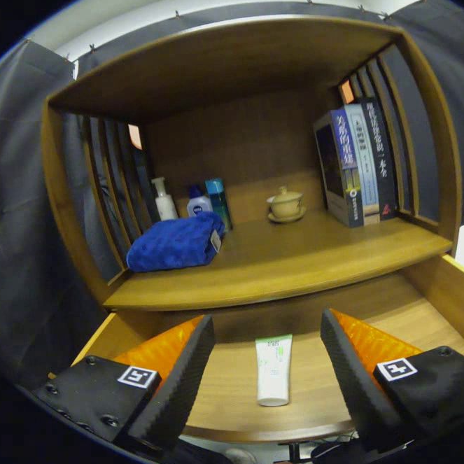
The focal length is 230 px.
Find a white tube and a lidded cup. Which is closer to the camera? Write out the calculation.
White tube: at (273, 370), depth ≈ 26.2 cm
Lidded cup: at (286, 204), depth ≈ 52.3 cm
Comparison: 26.2 < 52.3
Closer to the camera: white tube
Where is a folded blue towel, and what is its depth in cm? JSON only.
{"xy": [176, 243], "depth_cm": 38.5}
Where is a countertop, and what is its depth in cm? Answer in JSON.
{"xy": [294, 262], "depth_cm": 34.2}
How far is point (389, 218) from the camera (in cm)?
42.2
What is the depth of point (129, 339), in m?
0.291
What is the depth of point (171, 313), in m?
0.435
